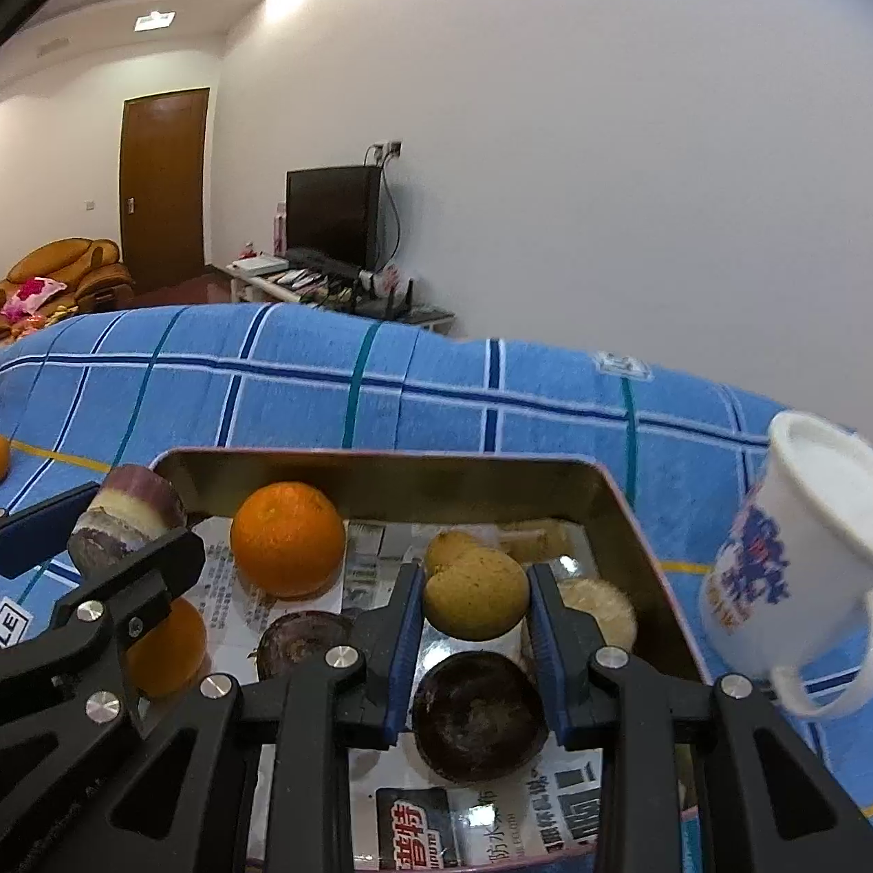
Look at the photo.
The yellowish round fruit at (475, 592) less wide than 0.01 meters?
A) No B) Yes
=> A)
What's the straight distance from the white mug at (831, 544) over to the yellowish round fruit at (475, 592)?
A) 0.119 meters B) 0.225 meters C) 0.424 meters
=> A)
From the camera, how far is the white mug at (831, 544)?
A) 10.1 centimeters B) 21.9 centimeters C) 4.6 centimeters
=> A)
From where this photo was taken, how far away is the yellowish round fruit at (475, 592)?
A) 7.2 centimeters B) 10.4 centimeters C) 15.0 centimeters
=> B)
